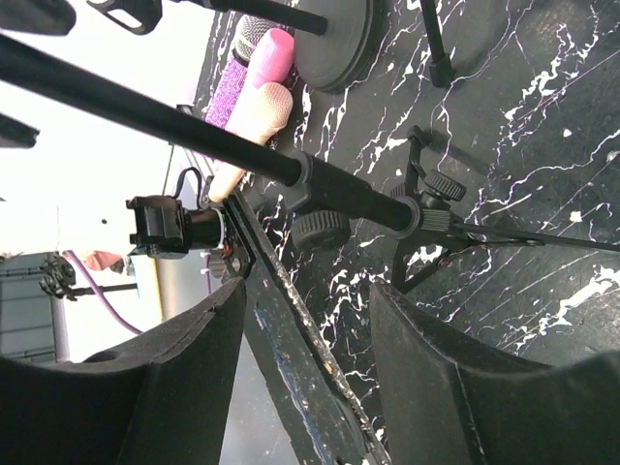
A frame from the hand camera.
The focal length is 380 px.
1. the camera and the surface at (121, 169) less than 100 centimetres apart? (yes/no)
Yes
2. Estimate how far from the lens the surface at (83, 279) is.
Approximately 94.4 centimetres
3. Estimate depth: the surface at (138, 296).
Approximately 102.7 centimetres
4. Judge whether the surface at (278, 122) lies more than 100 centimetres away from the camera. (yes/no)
No
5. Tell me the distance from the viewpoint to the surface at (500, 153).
Approximately 25.0 centimetres
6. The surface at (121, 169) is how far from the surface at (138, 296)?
Approximately 39.0 centimetres
